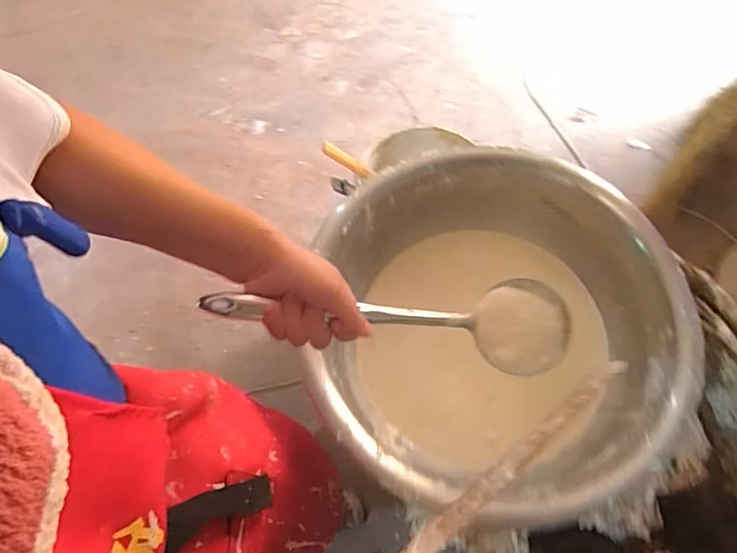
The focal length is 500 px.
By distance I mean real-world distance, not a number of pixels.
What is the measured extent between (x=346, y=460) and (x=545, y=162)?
87.7 centimetres

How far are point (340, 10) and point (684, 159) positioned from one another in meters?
1.394

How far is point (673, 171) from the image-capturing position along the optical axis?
1.510 m

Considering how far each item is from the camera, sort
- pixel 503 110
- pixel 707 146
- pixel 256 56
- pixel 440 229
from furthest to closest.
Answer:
pixel 256 56
pixel 503 110
pixel 707 146
pixel 440 229

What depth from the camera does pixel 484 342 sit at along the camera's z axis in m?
0.507

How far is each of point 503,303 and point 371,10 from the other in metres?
1.883

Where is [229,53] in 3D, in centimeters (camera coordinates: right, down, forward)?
(-54.1, -87.1, 200.3)

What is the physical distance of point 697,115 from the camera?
1608 millimetres

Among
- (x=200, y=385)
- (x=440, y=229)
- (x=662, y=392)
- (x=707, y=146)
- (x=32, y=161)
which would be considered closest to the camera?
(x=32, y=161)

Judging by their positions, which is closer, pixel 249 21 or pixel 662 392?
pixel 662 392

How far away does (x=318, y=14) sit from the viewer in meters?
2.048

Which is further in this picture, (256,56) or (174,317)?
(256,56)

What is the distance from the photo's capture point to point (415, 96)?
5.963ft

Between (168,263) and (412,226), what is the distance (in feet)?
3.136

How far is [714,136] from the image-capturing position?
4.556 ft

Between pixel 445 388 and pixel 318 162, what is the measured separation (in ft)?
3.815

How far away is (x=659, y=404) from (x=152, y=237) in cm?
58.1

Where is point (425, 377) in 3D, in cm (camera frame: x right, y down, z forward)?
(8.9, 15.5, 76.5)

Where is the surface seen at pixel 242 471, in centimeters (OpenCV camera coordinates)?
(-12.1, 19.0, 49.5)

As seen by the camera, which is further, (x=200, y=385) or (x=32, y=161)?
(x=200, y=385)

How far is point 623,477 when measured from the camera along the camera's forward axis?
1.806ft

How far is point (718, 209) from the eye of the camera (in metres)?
1.533

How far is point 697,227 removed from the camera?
62.85 inches
